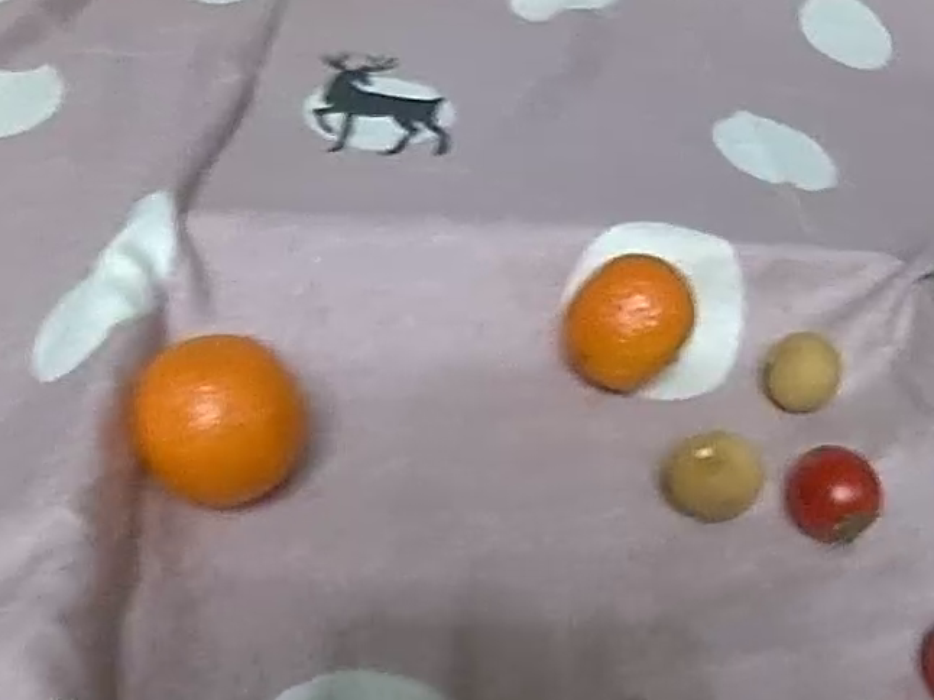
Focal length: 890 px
| range the pink polka-dot cloth near (310, 22) to the small yellow fruit near (710, 472) | 35.6 cm. |
| width of the small yellow fruit near (710, 472) in scene | 2.9 cm. |
| the pink polka-dot cloth camera depth | 44.9 cm. |
